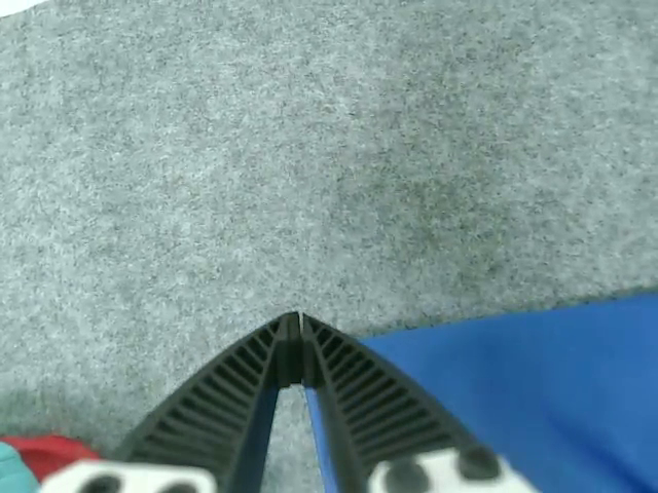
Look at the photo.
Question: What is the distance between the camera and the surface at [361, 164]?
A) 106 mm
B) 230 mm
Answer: B) 230 mm

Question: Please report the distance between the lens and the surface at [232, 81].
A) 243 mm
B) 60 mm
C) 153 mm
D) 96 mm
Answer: A) 243 mm

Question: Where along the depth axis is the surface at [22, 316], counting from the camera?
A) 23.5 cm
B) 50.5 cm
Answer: A) 23.5 cm

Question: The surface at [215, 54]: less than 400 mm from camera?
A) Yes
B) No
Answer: A) Yes

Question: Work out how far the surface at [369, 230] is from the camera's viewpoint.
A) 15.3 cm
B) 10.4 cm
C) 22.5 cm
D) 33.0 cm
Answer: C) 22.5 cm

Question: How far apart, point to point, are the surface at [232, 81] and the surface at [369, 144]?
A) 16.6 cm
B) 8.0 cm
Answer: B) 8.0 cm

